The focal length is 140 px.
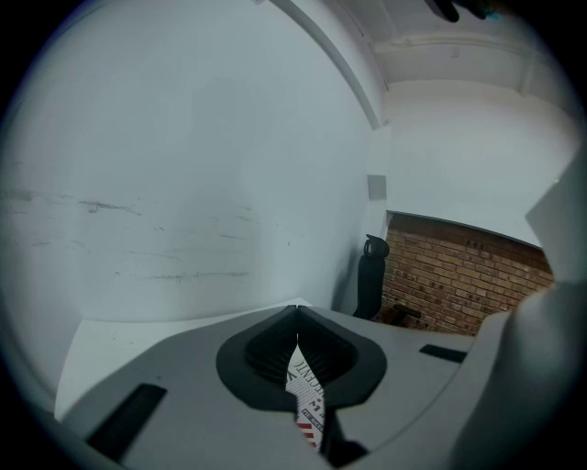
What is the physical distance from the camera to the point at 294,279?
0.587 meters

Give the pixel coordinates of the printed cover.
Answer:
(308, 397)

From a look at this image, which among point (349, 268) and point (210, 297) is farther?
point (349, 268)

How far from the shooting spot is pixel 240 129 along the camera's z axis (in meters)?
0.317

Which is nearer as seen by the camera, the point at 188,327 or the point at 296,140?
the point at 188,327

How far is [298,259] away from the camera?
0.582 metres

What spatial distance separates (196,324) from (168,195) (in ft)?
1.106

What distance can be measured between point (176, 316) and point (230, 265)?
0.702 feet

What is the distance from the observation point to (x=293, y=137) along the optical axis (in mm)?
442

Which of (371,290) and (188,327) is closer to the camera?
(188,327)

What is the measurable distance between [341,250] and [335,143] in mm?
617

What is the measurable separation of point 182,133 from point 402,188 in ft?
4.285

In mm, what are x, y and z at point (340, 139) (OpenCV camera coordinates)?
(247, -525, 649)

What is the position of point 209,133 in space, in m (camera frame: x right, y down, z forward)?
(-0.215, -0.257, 0.267)

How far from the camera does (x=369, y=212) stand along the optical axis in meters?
1.058

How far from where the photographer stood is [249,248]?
1.362 ft

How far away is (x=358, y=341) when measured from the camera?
5.8 centimetres

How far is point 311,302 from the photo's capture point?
0.724 meters
